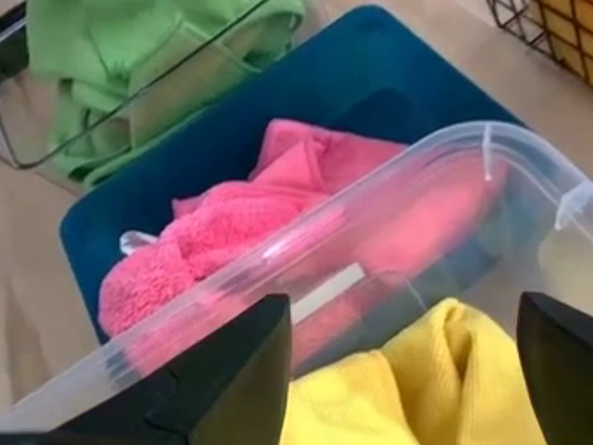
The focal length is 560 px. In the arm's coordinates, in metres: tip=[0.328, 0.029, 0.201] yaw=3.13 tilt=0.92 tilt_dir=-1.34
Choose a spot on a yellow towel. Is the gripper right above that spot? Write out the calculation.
Yellow towel: pixel (400, 426)
Going straight down, the gripper lands at: (493, 442)
Offset right in the image ≈ -0.035 m
Offset up in the image ≈ 0.004 m
Image right, in the arm's axes = (cos(yaw), sin(yaw)) = (cos(3.13), sin(3.13)) = (-1.000, 0.012)
Image up, in the arm's axes = (-sin(yaw), cos(yaw)) = (-0.012, -1.000)
Move = offset right · image right + offset up · image up = -0.035 · (-1.000, 0.012) + 0.004 · (-0.012, -1.000) = (0.035, -0.004) m
New position = tip + move = (0.328, 0.029) + (0.035, -0.004) = (0.363, 0.025) m
Distance to move = √(0.035² + (-0.004)²) = 0.035 m
Lined up (within 0.02 m)? 0.035 ≥ 0.02, so no
